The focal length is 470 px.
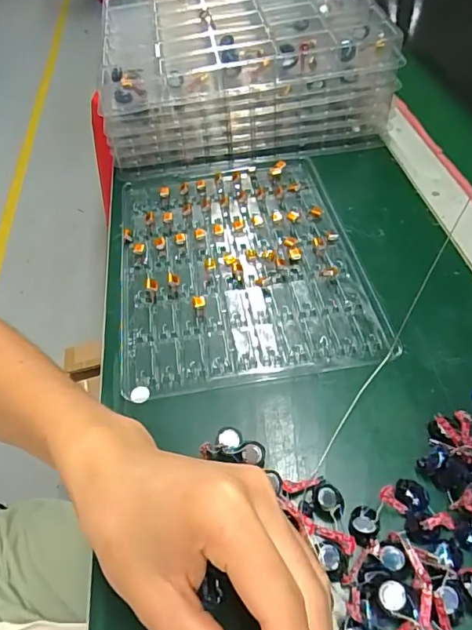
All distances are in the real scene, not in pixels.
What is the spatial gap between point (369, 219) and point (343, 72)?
153mm

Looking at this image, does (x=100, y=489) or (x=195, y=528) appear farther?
(x=100, y=489)

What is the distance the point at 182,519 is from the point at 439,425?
7.06 inches

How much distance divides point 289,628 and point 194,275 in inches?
10.84

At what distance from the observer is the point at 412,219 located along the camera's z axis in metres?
0.433

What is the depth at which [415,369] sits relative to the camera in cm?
32.6

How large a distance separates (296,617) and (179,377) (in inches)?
7.18

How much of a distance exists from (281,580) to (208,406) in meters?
0.154

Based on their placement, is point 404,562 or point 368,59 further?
point 368,59

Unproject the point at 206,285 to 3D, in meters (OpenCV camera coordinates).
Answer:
(-0.024, -0.024, 0.386)

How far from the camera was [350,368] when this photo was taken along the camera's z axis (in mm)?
325

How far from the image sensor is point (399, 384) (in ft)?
1.045

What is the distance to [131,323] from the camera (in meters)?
0.367

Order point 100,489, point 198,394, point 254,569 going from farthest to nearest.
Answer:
point 198,394 > point 100,489 > point 254,569

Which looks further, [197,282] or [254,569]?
[197,282]

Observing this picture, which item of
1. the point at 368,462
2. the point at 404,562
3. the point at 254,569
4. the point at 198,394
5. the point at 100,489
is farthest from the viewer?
the point at 198,394

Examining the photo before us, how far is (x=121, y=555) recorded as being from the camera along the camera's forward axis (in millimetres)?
196

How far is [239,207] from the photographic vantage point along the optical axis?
452 millimetres

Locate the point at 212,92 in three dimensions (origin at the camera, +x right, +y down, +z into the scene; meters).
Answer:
(-0.024, -0.216, 0.458)

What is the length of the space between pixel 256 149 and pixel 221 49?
0.102m

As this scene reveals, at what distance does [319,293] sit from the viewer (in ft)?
1.231

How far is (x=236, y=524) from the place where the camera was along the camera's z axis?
17.4 cm

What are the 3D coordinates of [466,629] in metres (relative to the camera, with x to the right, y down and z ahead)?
(0.111, 0.152, 0.229)
